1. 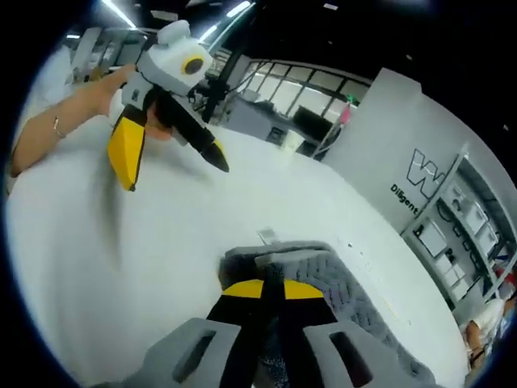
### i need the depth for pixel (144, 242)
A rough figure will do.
0.12 m

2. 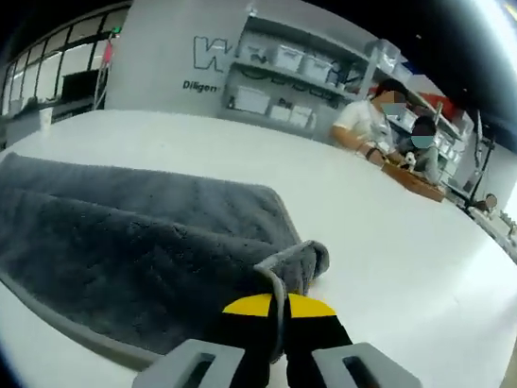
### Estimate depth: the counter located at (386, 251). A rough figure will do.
0.25 m

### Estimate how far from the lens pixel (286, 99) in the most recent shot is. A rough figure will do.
2.48 m

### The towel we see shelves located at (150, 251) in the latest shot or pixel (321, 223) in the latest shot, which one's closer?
the towel we see shelves located at (150, 251) in the latest shot

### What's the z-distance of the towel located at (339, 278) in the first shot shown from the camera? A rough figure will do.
0.18 m

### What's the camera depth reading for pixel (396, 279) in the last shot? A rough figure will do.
0.19 m

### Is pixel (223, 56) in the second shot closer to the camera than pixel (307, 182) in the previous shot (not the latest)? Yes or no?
no

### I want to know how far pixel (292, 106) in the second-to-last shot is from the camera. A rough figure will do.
3.86 m

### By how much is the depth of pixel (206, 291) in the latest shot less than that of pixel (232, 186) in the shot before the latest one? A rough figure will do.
0.15 m

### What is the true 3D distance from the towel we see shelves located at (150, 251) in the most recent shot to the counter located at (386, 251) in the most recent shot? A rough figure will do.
0.30 m

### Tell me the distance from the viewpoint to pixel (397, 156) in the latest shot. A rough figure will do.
1.16 m

